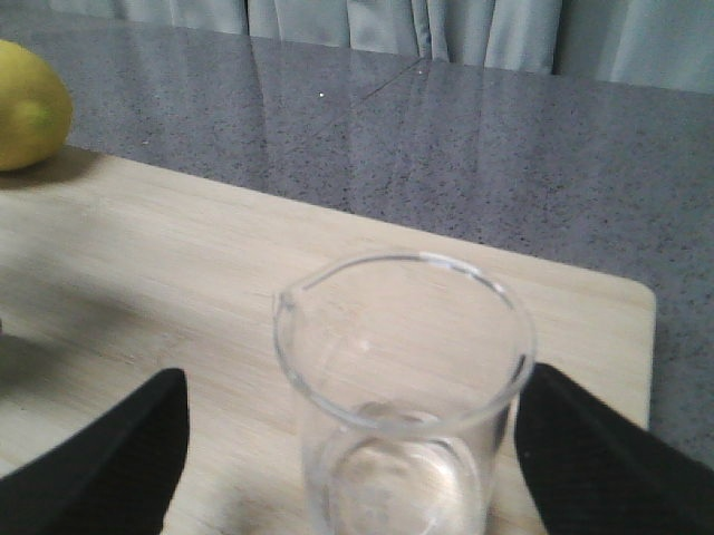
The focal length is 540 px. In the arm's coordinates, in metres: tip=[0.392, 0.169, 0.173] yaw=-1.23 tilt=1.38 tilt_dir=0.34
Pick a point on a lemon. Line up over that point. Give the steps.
Lemon: pixel (36, 103)
Spot straight below the gripper: (369, 506)
Gap right in the picture ≈ -0.149 m
Gap up in the picture ≈ 0.180 m
Picture right, in the arm's axes = (cos(yaw), sin(yaw)) = (cos(-1.23), sin(-1.23)) = (0.334, -0.942)
Picture up, in the arm's axes = (-sin(yaw), cos(yaw)) = (0.942, 0.334)
Move = gap right × picture right + gap up × picture up = -0.149 × (0.334, -0.942) + 0.180 × (0.942, 0.334) = (0.120, 0.200) m
New position = tip + move = (0.392, 0.169) + (0.120, 0.200) = (0.512, 0.369) m
Distance to move = √(0.120² + 0.200²) = 0.233 m
Lined up before moving (within 0.02 m)? 0.233 ≥ 0.02, so no
